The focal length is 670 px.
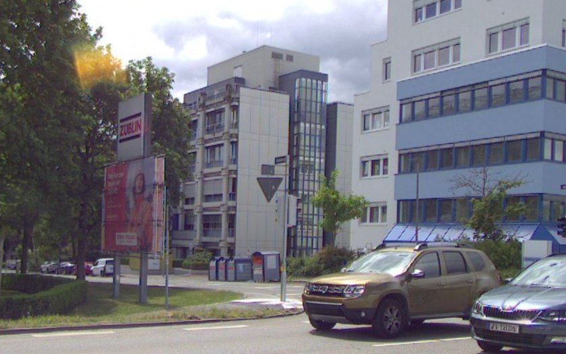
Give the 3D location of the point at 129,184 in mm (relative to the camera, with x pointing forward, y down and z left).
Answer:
(22095, 229, 5184)

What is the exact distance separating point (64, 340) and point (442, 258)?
760 cm

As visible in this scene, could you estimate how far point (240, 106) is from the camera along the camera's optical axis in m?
68.7

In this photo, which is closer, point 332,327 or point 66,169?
point 332,327

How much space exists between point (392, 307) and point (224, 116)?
57597 millimetres

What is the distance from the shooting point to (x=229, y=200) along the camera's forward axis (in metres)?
67.5

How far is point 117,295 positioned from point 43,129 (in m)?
6.02

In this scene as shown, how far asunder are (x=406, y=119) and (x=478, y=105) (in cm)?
596

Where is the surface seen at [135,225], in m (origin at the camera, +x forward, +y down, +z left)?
(21.57, 1.51, 4.84)

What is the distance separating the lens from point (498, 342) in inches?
434

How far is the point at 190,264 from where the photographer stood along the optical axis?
64.0 m

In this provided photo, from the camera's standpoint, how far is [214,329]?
462 inches

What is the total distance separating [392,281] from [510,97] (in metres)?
37.1

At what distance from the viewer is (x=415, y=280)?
1245cm

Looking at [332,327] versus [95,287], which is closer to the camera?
[332,327]

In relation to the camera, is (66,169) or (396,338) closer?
(396,338)

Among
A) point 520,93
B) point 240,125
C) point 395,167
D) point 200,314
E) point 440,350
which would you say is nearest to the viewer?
point 440,350

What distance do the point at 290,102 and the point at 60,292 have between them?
188 feet

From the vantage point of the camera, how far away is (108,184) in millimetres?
23564

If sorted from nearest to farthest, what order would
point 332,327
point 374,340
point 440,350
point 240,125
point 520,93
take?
point 440,350, point 374,340, point 332,327, point 520,93, point 240,125

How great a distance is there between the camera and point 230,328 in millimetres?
11854

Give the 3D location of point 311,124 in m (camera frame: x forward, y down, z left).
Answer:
(74.44, -5.38, -2.75)

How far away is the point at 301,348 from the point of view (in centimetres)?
969
